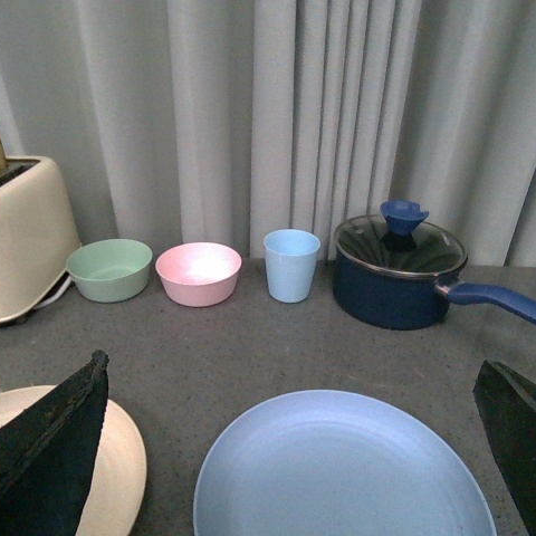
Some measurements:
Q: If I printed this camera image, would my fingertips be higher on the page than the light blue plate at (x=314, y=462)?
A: yes
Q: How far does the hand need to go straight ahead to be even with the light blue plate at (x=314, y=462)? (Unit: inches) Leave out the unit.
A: 6.9
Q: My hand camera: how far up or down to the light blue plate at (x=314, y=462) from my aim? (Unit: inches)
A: 10.5 down
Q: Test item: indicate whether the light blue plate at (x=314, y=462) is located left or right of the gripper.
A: right
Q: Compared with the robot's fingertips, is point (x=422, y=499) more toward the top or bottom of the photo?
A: bottom
